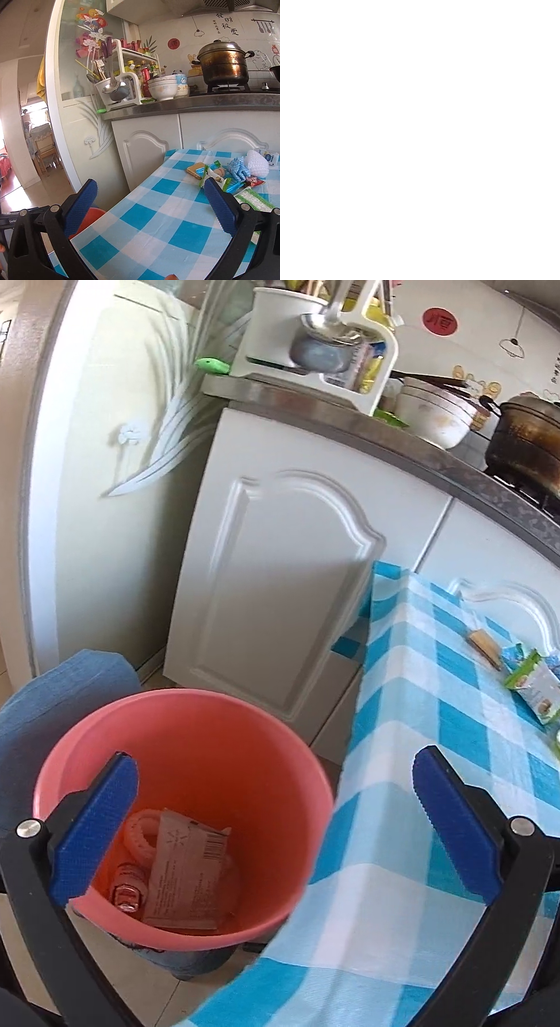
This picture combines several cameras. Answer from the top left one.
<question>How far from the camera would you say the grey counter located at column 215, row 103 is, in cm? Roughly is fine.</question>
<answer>Approximately 36 centimeters</answer>
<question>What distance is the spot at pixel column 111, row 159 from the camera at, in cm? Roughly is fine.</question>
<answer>Approximately 84 centimeters</answer>
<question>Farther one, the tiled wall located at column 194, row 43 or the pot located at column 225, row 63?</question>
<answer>The tiled wall</answer>
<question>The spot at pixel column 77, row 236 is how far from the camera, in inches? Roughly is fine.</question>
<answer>Approximately 7 inches</answer>
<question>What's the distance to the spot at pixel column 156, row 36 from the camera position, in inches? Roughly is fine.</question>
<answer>Approximately 35 inches</answer>
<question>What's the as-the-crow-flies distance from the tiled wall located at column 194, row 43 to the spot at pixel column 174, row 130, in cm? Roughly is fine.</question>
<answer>Approximately 76 centimeters</answer>
